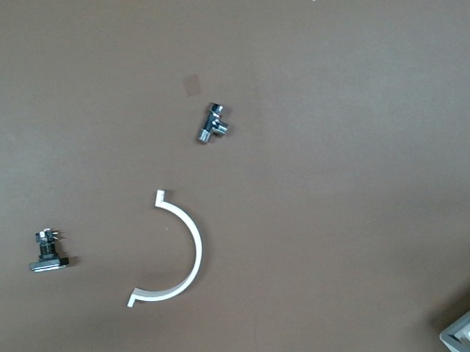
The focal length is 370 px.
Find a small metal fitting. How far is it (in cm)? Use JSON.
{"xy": [213, 125], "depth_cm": 54.7}
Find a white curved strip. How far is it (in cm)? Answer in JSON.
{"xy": [140, 295], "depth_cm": 58.8}
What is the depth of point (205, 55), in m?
0.548
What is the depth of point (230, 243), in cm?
58.7
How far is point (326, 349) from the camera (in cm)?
60.6
